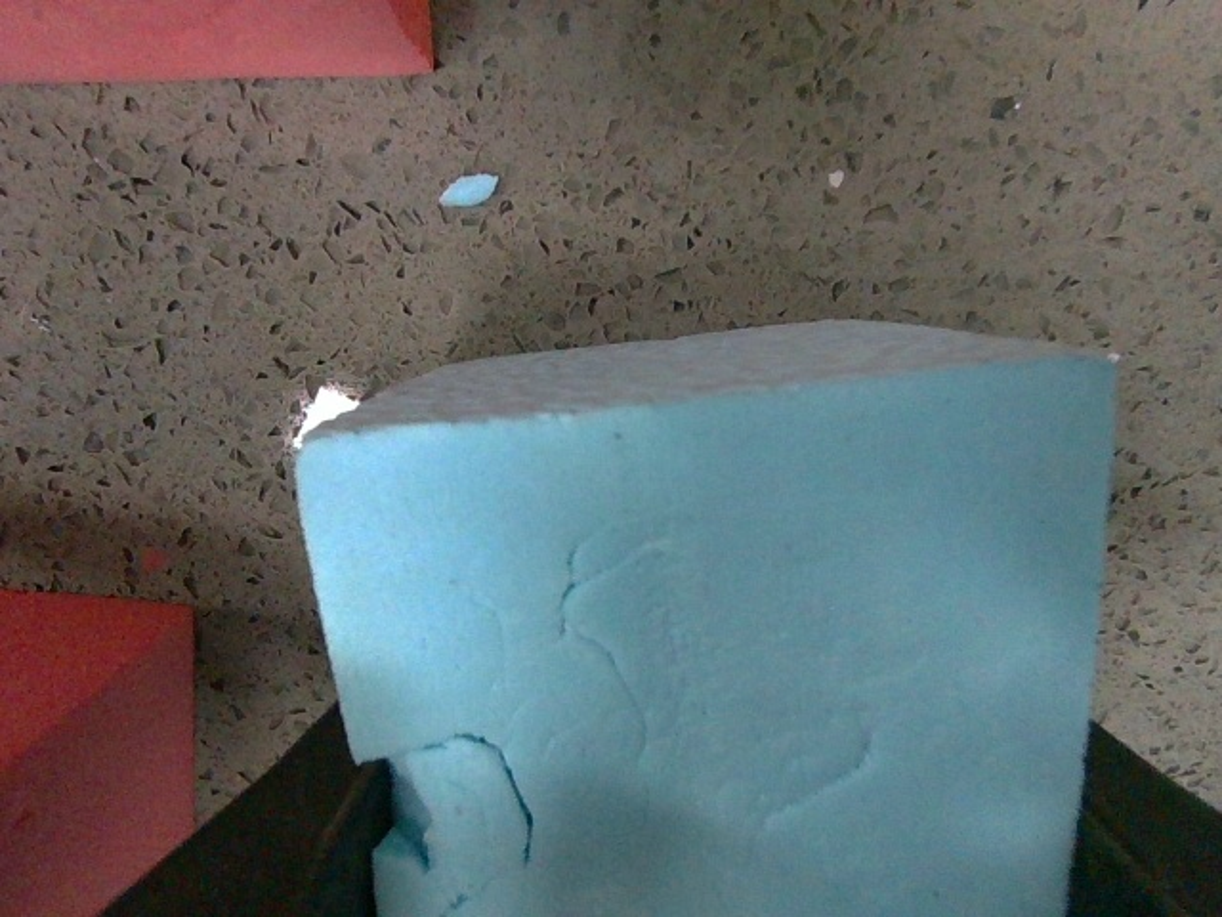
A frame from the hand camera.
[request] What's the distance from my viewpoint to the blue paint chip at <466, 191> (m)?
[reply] 0.105
